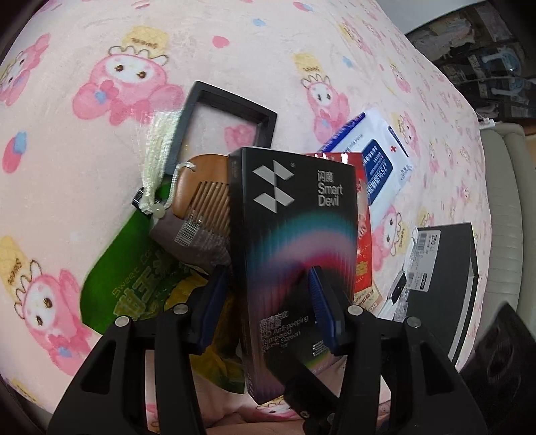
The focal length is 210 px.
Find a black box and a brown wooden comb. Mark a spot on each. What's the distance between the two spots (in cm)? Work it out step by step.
Black box: at (293, 204), depth ~ 11.5 cm
Brown wooden comb: at (201, 194), depth ~ 10.8 cm
Gap across the image ~ 5.0 cm
Depth gap = 11.5 - 10.8 = 0.7 cm
Total distance = sqrt(gap across the image**2 + depth gap**2) = sqrt(5.0**2 + 0.7**2) = 5.0 cm
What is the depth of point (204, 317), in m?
0.074
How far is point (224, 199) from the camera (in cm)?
11.2
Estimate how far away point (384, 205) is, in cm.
19.6
